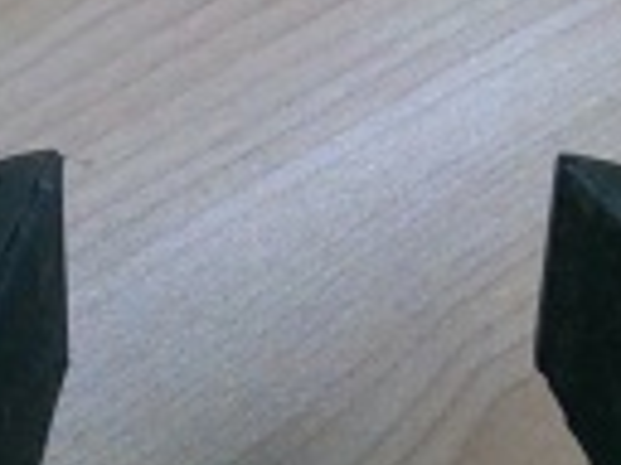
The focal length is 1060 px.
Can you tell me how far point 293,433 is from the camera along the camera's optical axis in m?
0.137

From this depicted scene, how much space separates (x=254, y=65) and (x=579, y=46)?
0.052 metres

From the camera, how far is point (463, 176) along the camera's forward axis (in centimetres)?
15.8

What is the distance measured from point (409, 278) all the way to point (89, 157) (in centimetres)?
4.9

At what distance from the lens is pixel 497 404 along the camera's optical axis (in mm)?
142

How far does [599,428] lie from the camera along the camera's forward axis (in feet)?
0.314

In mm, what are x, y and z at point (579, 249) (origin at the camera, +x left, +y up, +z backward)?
(-24, -1, -98)

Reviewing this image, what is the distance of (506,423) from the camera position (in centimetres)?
14.1

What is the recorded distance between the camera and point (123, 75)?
0.161 meters

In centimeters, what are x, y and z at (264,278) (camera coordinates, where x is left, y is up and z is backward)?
(0.7, -0.6, -14.7)

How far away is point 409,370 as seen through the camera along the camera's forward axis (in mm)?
143

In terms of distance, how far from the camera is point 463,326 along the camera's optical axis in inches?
5.77

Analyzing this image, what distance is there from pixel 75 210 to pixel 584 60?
3.27 inches

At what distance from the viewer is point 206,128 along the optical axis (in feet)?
0.516

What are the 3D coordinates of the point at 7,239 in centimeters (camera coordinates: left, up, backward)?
(2.4, -0.1, -8.2)
